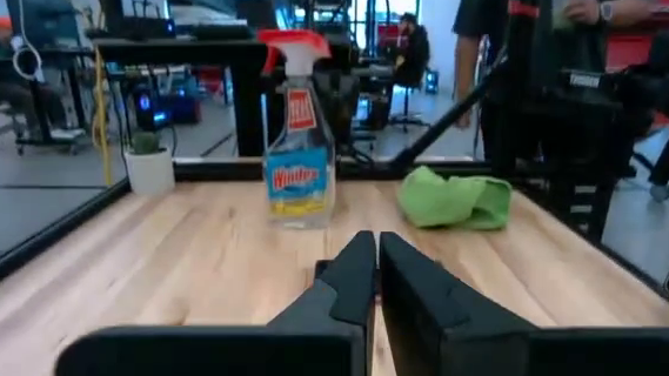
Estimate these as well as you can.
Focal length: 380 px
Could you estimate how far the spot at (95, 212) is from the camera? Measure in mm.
603 millimetres.
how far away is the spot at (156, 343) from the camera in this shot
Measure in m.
0.035 metres.
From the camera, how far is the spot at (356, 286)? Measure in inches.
2.8 inches.
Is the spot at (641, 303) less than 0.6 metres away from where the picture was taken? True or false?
True.
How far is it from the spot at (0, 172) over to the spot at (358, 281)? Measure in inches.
162.4 inches.
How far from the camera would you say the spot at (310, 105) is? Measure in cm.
50.8 centimetres.
